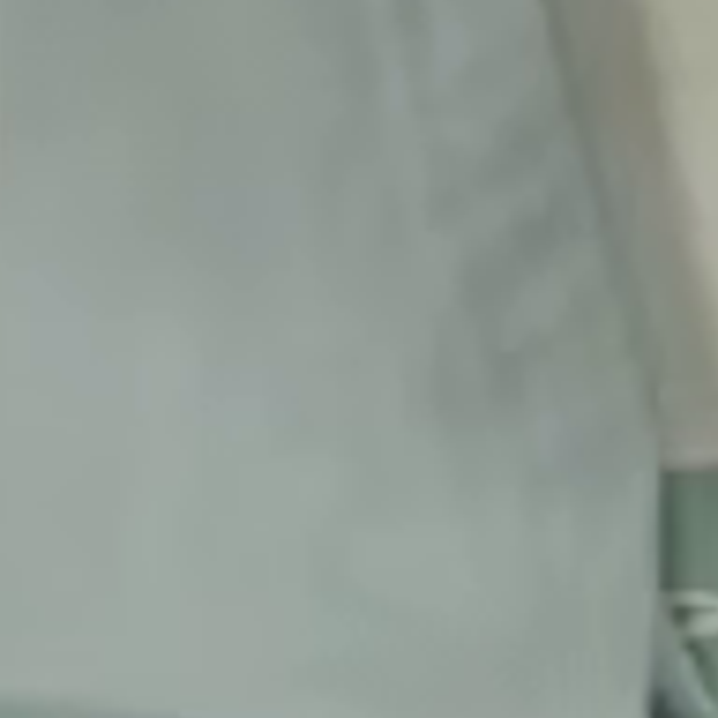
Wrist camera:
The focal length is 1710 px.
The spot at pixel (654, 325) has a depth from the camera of two hundred nine millimetres.
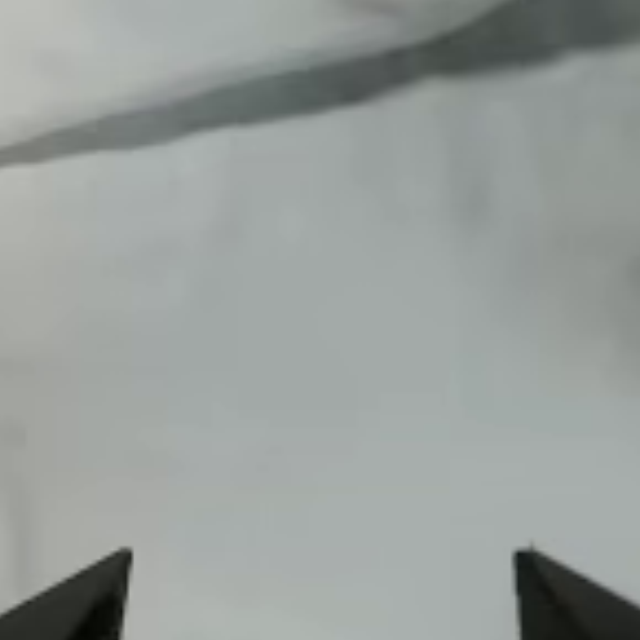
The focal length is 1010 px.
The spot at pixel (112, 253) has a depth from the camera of three hundred sixteen millimetres.
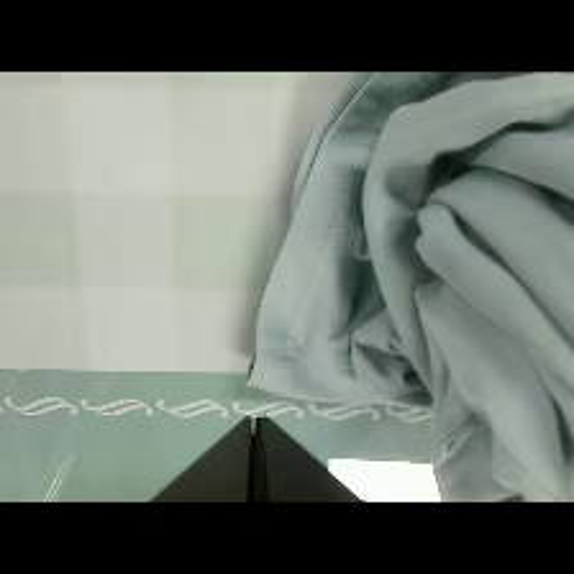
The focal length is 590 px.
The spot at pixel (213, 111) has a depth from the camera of two hundred thirty-eight millimetres.
